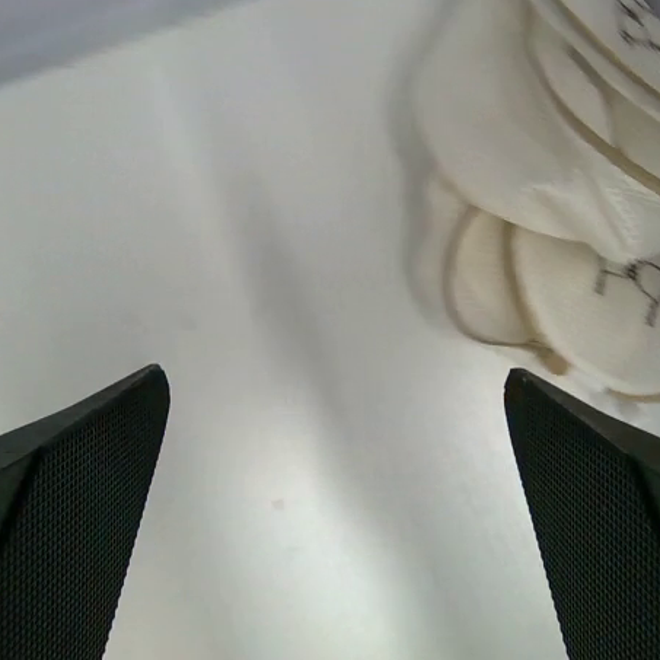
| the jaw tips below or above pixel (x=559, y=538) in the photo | above |
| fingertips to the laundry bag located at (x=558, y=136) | 235 millimeters |
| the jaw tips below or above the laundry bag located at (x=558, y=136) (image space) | below |
